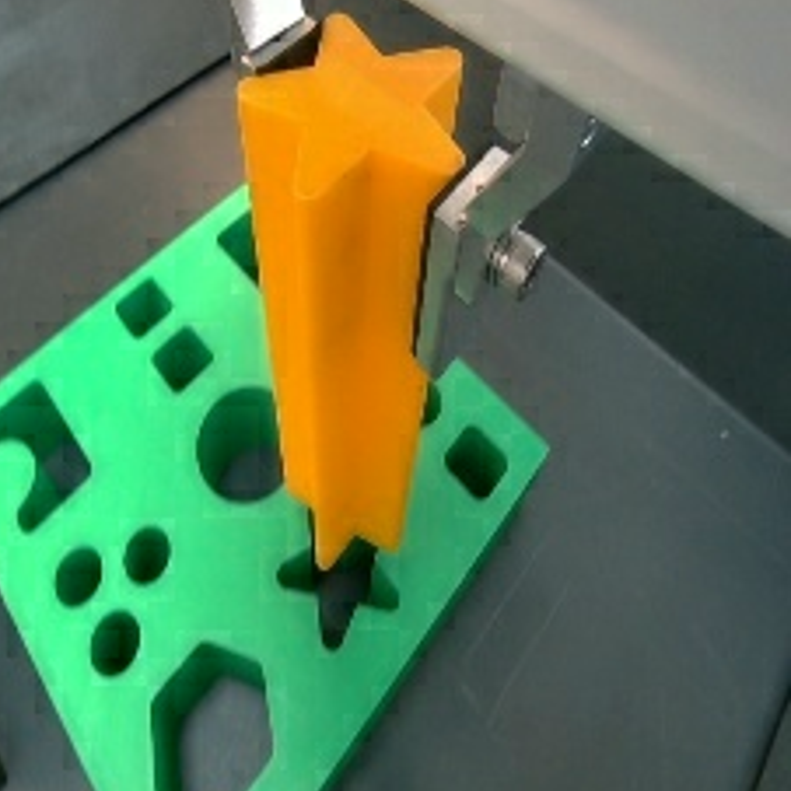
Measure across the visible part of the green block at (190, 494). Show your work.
Real size ≈ 23.3 cm
Edge pixels: (42, 346), (391, 695)
Apparent size = √((391 − 42)² + (695 − 346)²) = 494 px
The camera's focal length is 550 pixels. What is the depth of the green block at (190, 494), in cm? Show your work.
Distance = focal length × real size / apparent size = 550 × 23.3 / 494 = 25.9 cm
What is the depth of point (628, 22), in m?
0.06
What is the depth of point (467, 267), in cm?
11.0
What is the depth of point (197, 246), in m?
0.34
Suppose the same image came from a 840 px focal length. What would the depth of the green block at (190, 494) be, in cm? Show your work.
Distance = focal length × real size / apparent size = 840 × 23.3 / 494 = 39.6 cm
